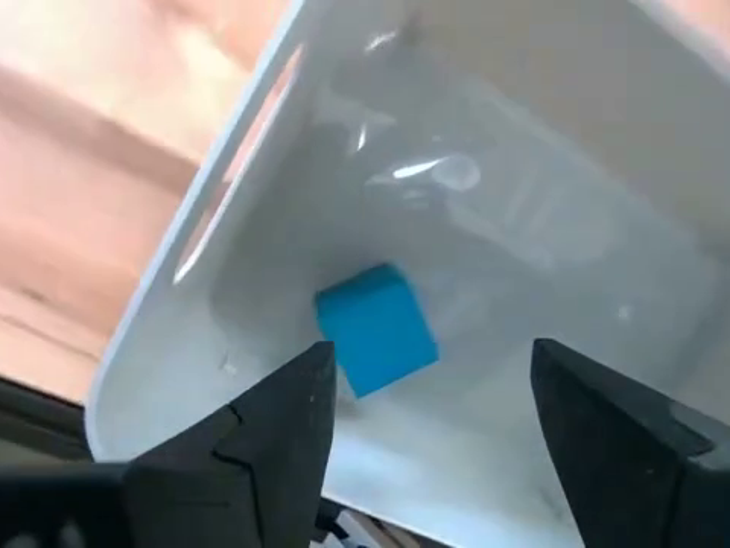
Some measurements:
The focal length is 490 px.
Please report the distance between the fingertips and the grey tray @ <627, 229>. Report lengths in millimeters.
122
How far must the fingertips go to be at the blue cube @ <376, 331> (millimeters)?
42
